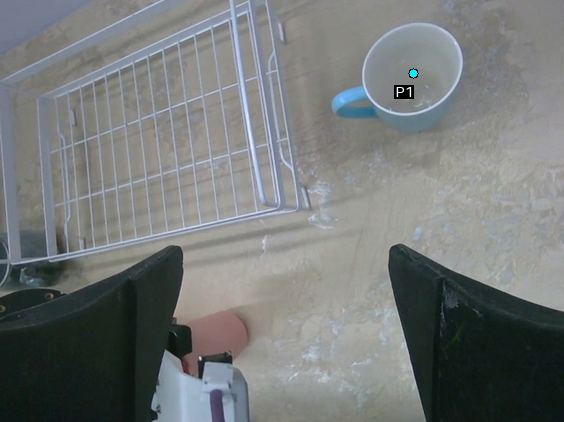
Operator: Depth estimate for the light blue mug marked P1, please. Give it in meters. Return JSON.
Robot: {"result_m": 0.372}
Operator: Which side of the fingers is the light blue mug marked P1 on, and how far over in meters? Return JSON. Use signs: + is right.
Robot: {"right_m": 0.138}
